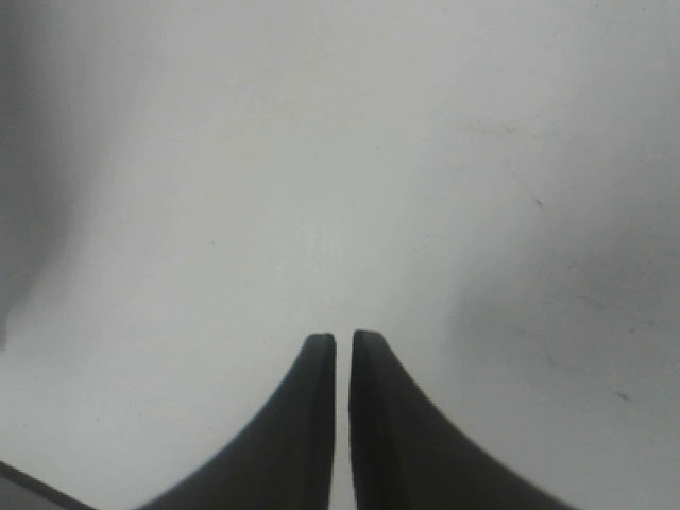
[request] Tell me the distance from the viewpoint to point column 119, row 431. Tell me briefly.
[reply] It's roughly 10.2 inches from the lens.
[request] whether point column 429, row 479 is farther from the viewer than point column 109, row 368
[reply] no
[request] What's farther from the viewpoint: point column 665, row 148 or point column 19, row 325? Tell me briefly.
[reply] That would be point column 19, row 325.
